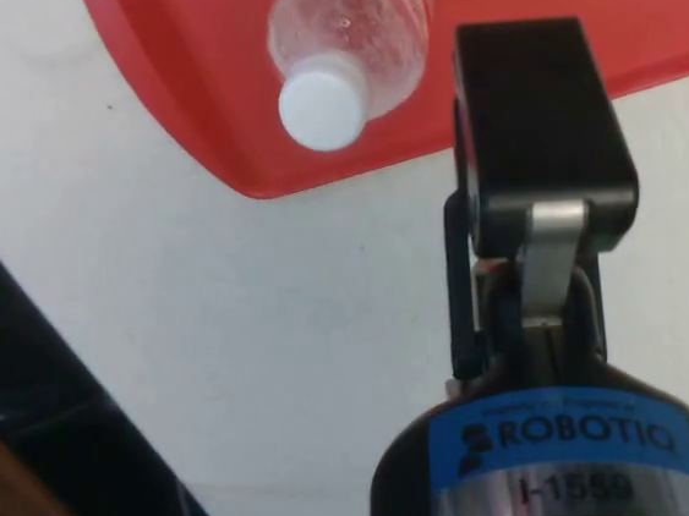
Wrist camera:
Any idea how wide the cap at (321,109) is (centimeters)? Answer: 3
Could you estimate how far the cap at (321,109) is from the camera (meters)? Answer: 0.26
